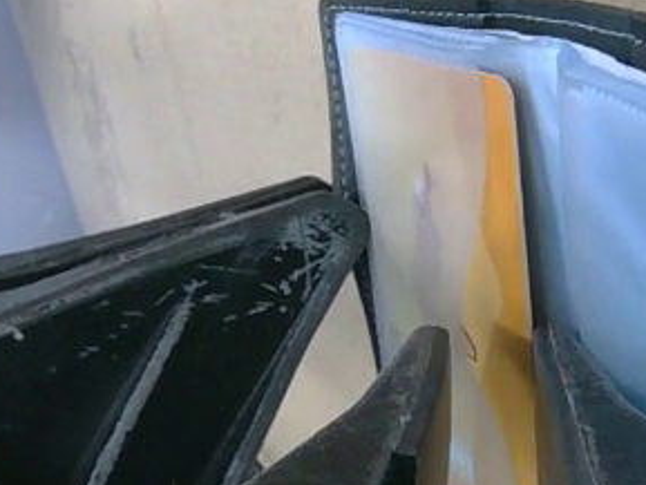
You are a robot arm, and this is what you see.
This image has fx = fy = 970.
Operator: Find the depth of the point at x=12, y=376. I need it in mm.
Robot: 183 mm
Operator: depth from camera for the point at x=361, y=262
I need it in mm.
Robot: 203 mm
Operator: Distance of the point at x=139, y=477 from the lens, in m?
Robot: 0.192 m
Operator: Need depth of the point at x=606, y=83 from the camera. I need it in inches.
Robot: 4.4 in
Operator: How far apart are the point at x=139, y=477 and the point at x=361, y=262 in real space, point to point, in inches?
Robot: 2.3 in
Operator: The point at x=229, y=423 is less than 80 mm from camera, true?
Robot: no
